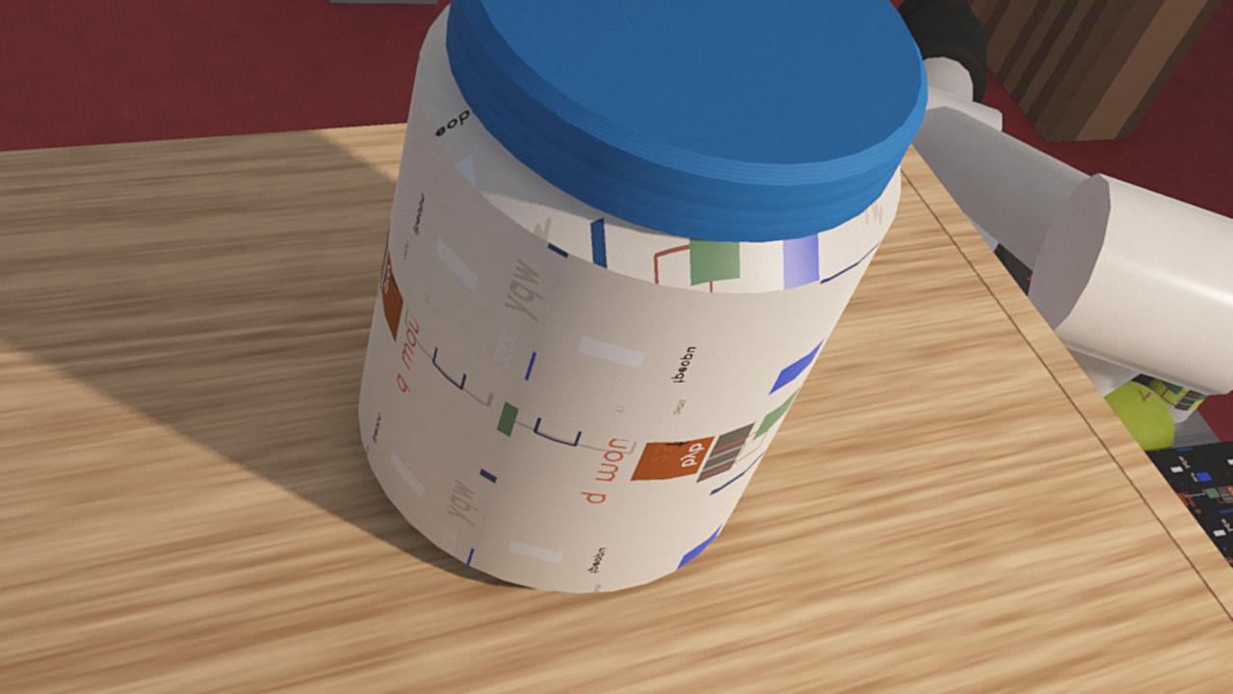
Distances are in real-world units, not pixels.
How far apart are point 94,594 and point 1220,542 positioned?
0.807m

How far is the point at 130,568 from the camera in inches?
9.33

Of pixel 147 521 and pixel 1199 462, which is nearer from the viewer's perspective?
pixel 147 521

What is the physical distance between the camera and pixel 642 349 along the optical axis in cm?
19.9

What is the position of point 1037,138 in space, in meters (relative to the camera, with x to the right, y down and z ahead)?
(0.766, -0.379, 2.435)

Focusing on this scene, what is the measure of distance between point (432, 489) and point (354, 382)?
47 millimetres

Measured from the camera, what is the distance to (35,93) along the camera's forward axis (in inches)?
73.41

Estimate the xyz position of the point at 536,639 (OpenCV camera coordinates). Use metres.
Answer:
(-0.015, 0.054, 0.248)

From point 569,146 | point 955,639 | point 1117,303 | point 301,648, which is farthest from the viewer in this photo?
point 1117,303

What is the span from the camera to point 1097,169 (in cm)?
241.7

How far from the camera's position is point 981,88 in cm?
100.0

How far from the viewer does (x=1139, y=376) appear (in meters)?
1.004

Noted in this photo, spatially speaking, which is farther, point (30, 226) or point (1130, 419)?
point (1130, 419)

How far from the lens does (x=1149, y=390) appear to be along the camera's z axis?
95.0cm

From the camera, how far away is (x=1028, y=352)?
337 mm

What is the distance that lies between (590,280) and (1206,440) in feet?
3.147

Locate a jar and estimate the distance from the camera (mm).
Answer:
[621,266], 188 mm

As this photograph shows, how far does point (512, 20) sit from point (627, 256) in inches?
1.44
